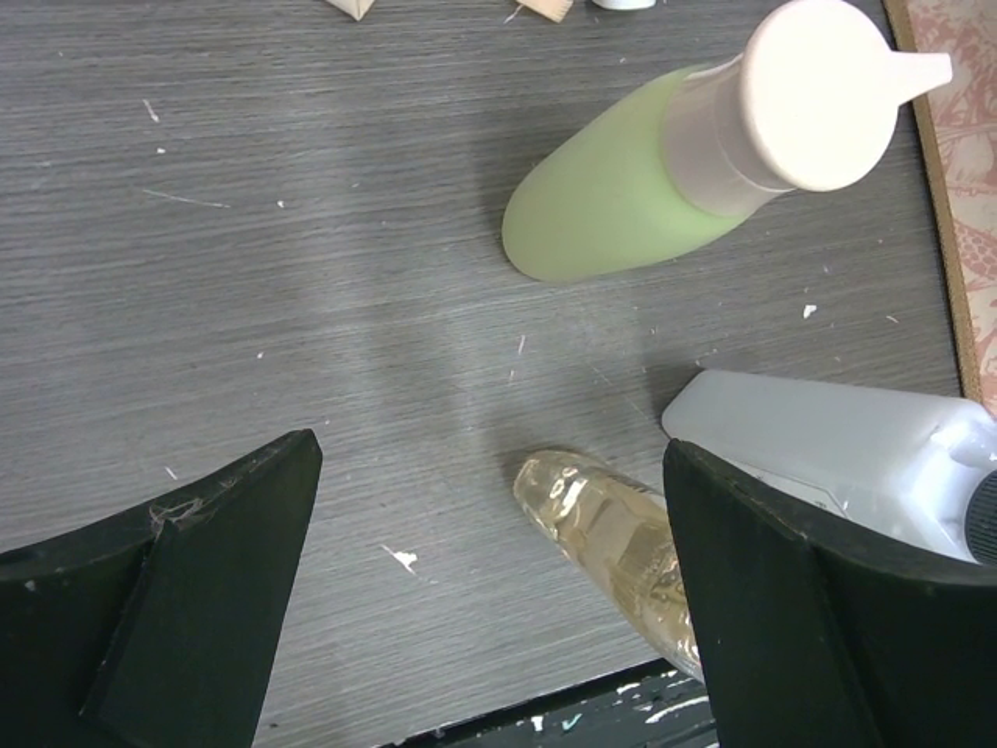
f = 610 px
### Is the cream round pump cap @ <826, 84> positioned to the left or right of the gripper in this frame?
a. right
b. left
a. right

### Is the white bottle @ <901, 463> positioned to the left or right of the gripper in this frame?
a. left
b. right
b. right

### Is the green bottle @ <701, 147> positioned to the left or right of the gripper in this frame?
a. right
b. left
a. right

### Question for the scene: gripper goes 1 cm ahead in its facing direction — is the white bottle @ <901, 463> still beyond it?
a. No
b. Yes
b. Yes

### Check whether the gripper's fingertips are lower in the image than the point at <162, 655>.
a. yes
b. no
b. no

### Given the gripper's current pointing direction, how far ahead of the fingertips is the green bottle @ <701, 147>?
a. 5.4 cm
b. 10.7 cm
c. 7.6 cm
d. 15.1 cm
c. 7.6 cm

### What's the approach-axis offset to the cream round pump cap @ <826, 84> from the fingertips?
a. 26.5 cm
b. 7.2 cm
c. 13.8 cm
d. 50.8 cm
b. 7.2 cm

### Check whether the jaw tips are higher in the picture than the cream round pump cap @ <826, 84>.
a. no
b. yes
a. no

